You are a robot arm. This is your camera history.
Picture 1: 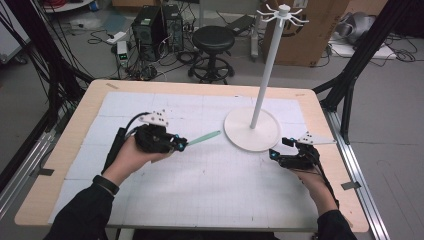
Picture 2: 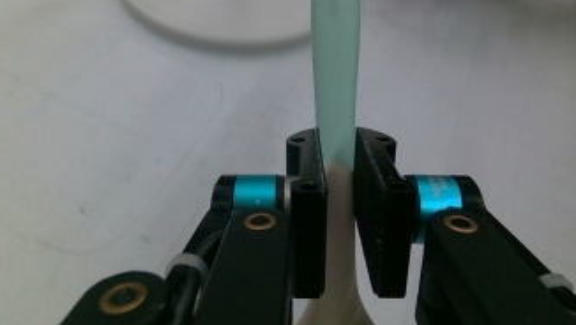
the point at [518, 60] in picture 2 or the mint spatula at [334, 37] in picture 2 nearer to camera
mint spatula at [334, 37] in picture 2

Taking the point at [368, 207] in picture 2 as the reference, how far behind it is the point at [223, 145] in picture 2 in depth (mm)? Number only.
155

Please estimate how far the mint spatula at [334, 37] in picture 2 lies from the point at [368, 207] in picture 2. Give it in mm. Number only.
52

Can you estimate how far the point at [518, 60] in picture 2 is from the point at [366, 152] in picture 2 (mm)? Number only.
305

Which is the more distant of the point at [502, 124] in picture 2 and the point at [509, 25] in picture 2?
point at [509, 25] in picture 2

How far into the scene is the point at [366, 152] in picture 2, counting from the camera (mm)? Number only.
93

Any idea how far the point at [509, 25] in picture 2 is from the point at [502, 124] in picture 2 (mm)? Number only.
132

